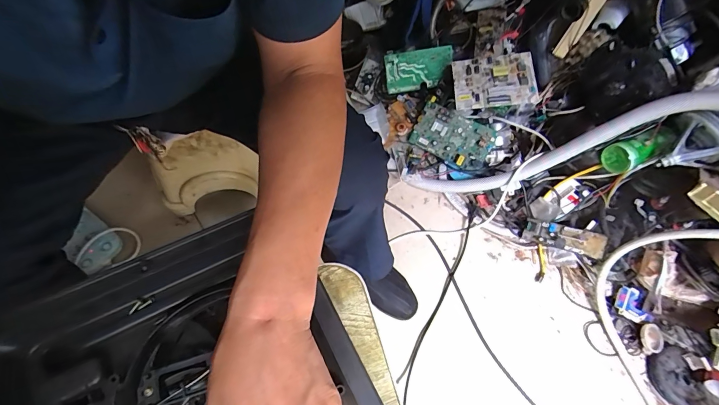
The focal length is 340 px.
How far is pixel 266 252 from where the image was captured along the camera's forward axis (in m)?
0.25

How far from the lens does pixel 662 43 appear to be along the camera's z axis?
76.0 centimetres

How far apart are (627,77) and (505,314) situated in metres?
0.60

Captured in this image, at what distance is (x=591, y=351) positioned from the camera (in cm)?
80.6

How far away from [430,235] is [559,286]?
1.141 ft

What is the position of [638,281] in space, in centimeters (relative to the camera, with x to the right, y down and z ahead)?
(67.0, 19.0, 81.7)

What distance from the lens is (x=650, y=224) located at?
31.93 inches

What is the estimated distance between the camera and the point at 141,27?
25.4 cm

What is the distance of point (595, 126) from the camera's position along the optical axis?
802 mm

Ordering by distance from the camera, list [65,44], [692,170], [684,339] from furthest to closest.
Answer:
[684,339] → [692,170] → [65,44]

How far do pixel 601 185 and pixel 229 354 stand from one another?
952 mm

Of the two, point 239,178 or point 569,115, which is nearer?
point 239,178

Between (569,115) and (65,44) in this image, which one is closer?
(65,44)

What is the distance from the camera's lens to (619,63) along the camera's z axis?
755 millimetres

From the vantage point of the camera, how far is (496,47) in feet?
2.90

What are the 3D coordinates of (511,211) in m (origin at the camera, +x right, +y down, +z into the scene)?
(0.413, 0.025, 0.927)

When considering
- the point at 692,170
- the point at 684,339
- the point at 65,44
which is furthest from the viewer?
the point at 684,339

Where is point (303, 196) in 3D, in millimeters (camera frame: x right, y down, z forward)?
(-46, -5, 278)

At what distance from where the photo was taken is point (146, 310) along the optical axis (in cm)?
31.9

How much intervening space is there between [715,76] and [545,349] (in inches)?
25.49

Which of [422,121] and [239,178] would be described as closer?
[239,178]

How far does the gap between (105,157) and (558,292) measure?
3.257ft

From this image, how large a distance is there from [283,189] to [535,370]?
2.564 ft
